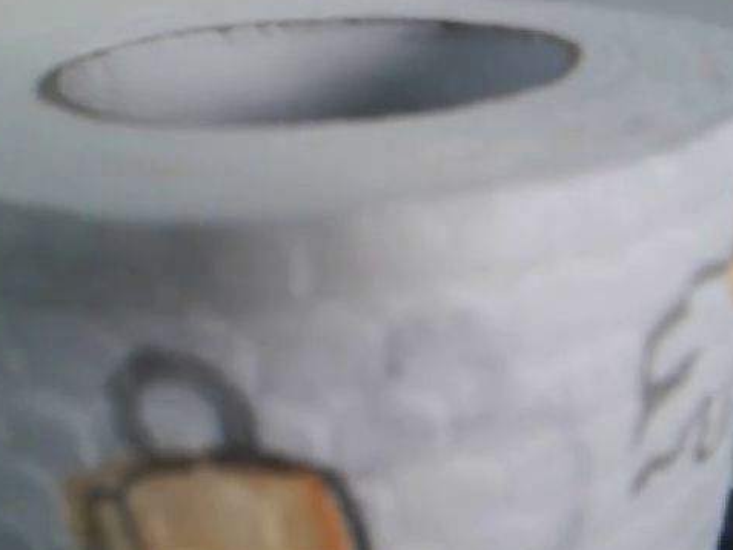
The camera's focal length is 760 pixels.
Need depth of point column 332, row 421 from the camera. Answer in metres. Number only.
0.053

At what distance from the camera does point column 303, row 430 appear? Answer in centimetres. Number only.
5.3

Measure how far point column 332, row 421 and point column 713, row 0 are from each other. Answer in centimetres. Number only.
53.7

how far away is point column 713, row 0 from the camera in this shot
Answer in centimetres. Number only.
49.9

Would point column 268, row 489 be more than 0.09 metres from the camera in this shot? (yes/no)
no

